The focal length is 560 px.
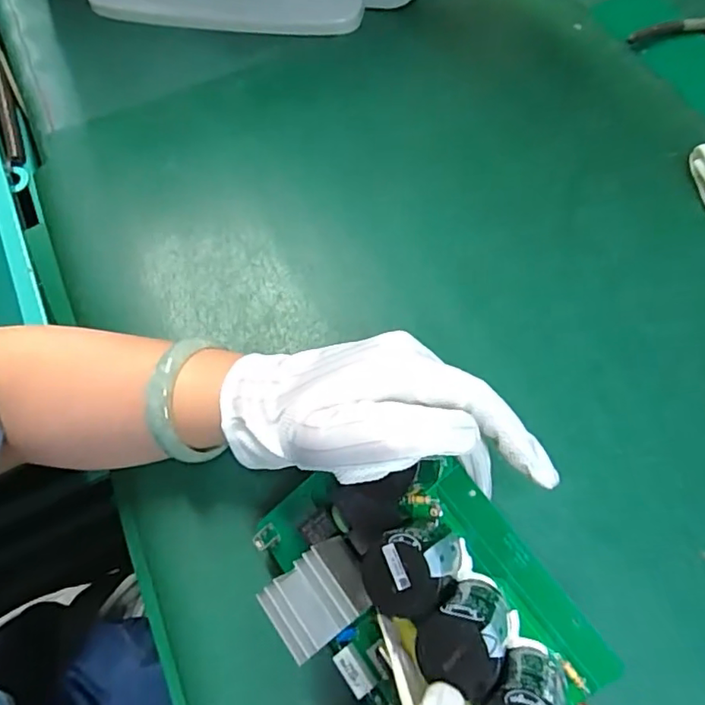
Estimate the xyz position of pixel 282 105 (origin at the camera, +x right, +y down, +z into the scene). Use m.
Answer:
(-0.059, -0.211, 0.480)

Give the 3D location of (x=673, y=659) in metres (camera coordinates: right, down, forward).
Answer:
(0.173, 0.165, 0.297)

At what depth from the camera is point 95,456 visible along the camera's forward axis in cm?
33.2

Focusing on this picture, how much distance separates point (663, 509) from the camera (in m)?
0.330

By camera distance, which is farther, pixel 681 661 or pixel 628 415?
pixel 628 415

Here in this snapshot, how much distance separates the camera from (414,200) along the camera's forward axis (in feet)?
1.419

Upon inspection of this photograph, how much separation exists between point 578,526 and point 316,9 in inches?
18.98

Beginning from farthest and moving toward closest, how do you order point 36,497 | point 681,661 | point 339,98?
point 36,497
point 339,98
point 681,661

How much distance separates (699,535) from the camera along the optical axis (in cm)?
32.1

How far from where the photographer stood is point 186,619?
311 millimetres

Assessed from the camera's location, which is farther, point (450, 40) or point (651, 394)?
point (450, 40)

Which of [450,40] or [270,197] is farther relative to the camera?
[450,40]

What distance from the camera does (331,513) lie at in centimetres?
28.7

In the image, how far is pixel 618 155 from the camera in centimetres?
43.4

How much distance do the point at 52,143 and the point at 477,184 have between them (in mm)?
345

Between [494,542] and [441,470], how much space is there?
4.3 cm

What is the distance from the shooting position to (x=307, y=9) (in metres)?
0.509

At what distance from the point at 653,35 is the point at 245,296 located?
0.436m

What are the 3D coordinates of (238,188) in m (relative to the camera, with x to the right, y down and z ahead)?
(-0.090, -0.130, 0.448)

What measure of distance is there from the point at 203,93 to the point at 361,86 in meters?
0.136

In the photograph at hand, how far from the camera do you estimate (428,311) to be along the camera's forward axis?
0.390 m

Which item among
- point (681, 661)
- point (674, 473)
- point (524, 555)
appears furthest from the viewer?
point (674, 473)

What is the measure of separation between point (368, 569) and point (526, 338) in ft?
0.665
